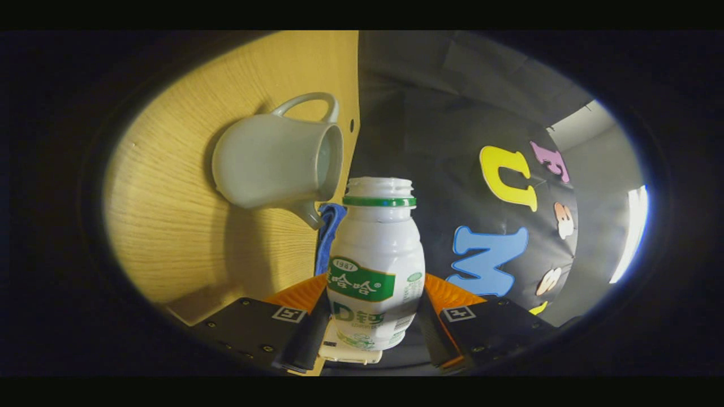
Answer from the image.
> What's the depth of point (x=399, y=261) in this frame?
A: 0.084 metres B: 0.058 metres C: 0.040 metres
A
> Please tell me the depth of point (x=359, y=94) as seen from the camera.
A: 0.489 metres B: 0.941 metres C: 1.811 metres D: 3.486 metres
A
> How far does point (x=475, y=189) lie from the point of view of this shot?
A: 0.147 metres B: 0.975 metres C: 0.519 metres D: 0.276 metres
C
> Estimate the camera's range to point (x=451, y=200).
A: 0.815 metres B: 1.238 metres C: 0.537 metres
C
